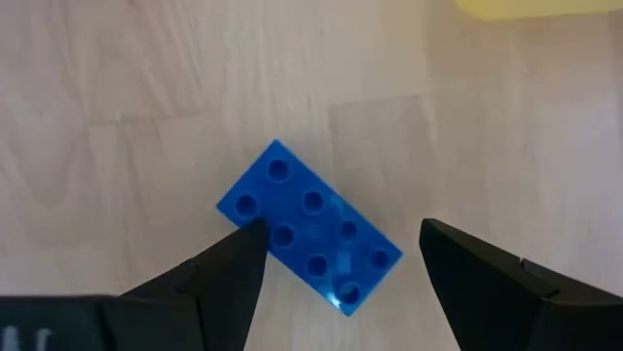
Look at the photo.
Input: Give an estimate of the distance between the blue block at (310, 226) and point (284, 300).
A) 0.078 meters
B) 0.042 meters
Output: B
Input: Which is at a greater distance from the camera, point (345, 105) or the blue block at (310, 226)?
A) point (345, 105)
B) the blue block at (310, 226)
Output: A
Input: Guess how far point (106, 246) is from the lens.
A) 0.121 meters
B) 0.071 meters
Output: A
Input: More than 0.3 meters between the camera and point (18, 46)?
A) Yes
B) No
Output: B
